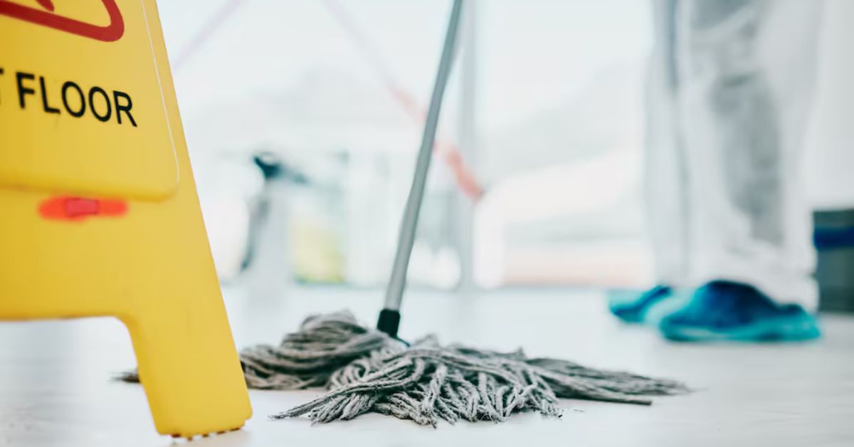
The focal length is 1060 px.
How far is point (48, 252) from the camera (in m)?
0.922
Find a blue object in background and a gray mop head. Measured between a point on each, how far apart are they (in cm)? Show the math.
Blue object in background: pixel (737, 317), depth ≈ 174.4 cm
Gray mop head: pixel (425, 376), depth ≈ 114.5 cm
Difference in the image plane ≈ 51.2 cm
Depth difference = 174.4 - 114.5 = 59.9 cm
Straight-line distance = √(difference in the image plane² + depth difference²) = √(51.2² + 59.9²) = 78.8 cm
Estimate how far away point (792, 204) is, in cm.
175.9
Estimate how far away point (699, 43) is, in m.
1.795
